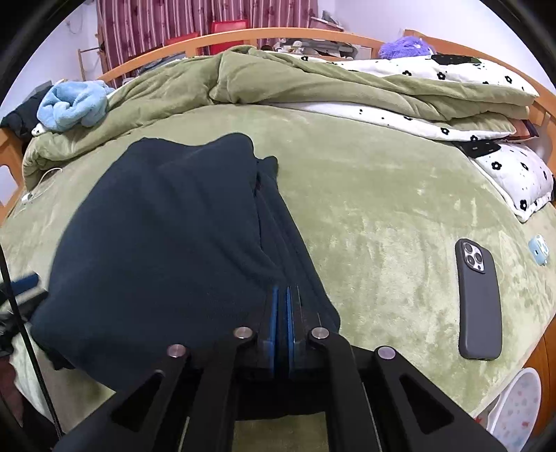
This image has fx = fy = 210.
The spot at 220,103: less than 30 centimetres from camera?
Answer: no
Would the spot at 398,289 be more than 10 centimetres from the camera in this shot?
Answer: yes
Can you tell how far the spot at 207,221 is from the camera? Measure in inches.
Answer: 6.2 inches
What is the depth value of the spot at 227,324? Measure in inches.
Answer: 4.6 inches
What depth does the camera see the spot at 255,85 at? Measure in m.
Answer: 0.428 metres
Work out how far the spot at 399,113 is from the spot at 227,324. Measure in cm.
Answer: 56.3 centimetres
